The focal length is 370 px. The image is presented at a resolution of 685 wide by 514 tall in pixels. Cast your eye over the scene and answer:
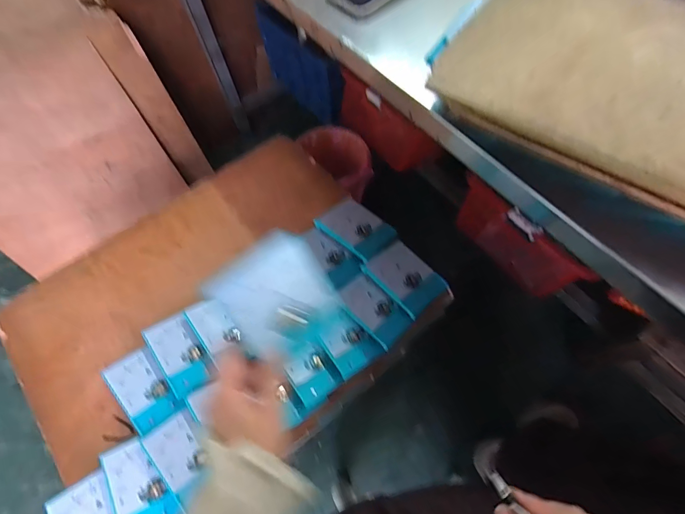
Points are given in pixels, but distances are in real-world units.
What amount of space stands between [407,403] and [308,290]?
2.394ft

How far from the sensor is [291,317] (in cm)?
35.9

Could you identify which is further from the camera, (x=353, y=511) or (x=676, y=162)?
(x=353, y=511)

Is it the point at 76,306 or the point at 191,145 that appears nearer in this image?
the point at 76,306

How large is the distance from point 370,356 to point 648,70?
1.439ft

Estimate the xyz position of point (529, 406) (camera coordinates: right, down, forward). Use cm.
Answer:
(45.9, 36.6, 91.2)

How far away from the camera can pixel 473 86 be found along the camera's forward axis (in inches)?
13.08

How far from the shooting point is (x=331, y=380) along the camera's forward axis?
0.521 metres

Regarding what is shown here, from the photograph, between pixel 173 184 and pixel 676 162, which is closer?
pixel 676 162

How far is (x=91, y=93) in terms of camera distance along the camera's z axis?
896 millimetres

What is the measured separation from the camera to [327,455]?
91.7 centimetres

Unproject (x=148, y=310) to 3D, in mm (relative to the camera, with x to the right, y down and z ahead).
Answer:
(-321, 88, 616)

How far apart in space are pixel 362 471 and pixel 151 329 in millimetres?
642

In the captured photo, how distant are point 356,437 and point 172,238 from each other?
0.651 m

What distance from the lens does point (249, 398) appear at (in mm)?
314

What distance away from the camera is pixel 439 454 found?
0.928 metres

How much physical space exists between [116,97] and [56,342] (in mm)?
639

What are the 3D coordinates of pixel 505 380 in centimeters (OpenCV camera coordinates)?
(41.4, 31.4, 94.4)

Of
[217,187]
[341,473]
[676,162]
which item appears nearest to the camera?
[676,162]

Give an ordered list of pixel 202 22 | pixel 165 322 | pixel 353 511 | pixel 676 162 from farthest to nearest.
pixel 202 22
pixel 165 322
pixel 353 511
pixel 676 162

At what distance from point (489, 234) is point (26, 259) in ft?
3.892

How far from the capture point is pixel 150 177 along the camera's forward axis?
1.045m

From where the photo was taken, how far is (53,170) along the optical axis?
927 millimetres
